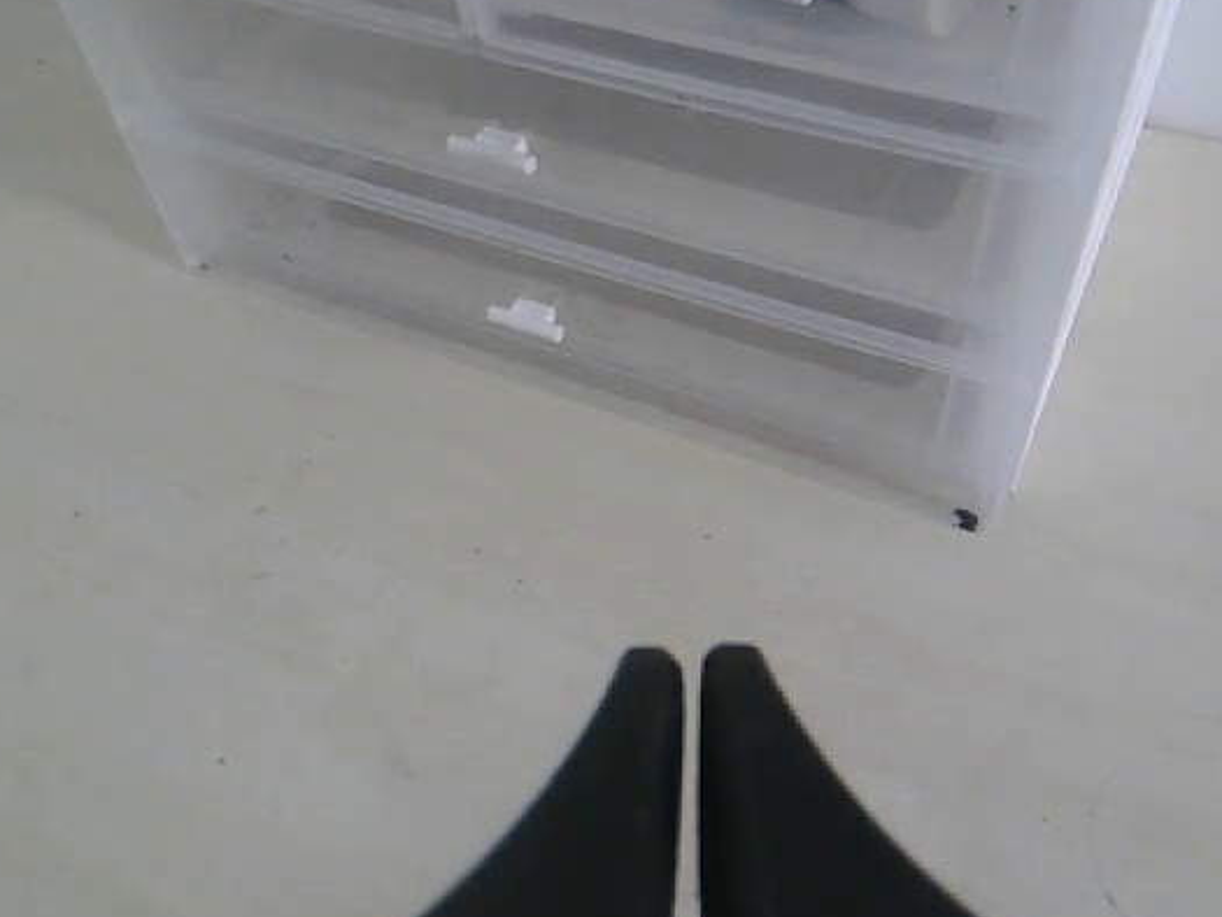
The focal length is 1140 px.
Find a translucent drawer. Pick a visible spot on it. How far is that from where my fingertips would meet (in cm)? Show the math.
Where the fingertips would meet: pixel (699, 722), depth ≈ 12.0 cm
Translucent drawer: pixel (964, 36), depth ≈ 28.3 cm
Forward = object depth - fingertip depth = 28.3 - 12.0 = 16.3 cm
Right of the fingertips ≈ 6.4 cm
Down from the fingertips ≈ -12.6 cm
Distance = sqrt(forward^2 + right^2 + down^2) = sqrt(16.3^2 + 6.4^2 + (-12.6)^2) = 21.6 cm
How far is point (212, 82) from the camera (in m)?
0.409
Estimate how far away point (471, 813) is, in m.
0.340
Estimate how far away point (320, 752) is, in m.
0.353
